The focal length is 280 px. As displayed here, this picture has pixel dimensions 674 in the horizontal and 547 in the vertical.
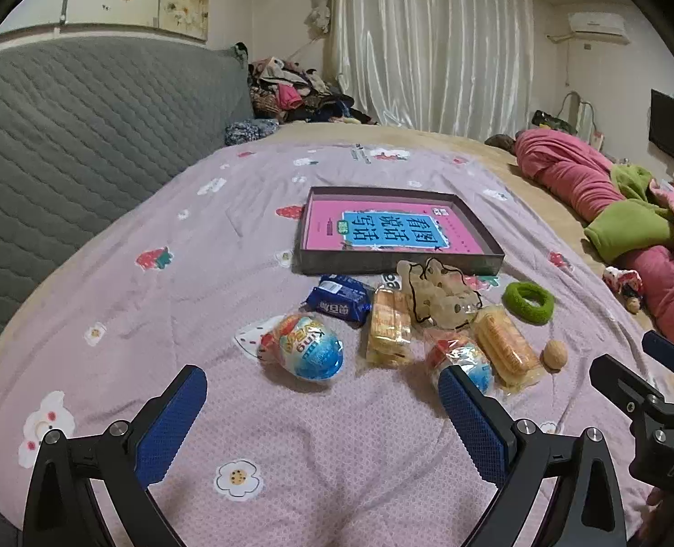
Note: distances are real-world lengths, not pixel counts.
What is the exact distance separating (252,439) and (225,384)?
2.30 inches

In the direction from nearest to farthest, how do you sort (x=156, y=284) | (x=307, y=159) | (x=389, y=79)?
(x=156, y=284), (x=307, y=159), (x=389, y=79)

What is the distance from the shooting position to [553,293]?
33.1 centimetres

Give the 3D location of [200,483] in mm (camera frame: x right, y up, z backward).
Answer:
(-99, -153, -143)

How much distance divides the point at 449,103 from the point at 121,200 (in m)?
2.81

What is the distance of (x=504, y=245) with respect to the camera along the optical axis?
1.440 feet

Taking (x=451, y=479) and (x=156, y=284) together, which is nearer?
(x=451, y=479)

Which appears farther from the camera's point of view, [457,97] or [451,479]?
[457,97]

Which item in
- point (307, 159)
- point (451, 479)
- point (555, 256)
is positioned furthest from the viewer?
point (307, 159)

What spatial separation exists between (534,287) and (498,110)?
3.00 metres

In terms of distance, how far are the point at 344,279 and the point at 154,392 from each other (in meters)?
0.24

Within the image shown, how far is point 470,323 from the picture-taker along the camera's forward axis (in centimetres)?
27.4

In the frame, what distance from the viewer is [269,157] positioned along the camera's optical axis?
77.7 cm

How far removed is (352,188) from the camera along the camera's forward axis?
537 mm

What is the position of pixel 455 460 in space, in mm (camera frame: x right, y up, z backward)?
(91, -139, -163)

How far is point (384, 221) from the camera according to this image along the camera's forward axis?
479 mm

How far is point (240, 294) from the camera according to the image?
31.7 centimetres

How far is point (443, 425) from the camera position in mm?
189

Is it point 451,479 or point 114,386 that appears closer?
point 451,479

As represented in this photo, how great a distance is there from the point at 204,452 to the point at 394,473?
0.471 ft

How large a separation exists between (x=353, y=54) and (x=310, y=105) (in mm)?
946

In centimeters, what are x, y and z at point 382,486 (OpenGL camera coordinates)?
(3.4, -14.8, -15.2)

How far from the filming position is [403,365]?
0.802 ft
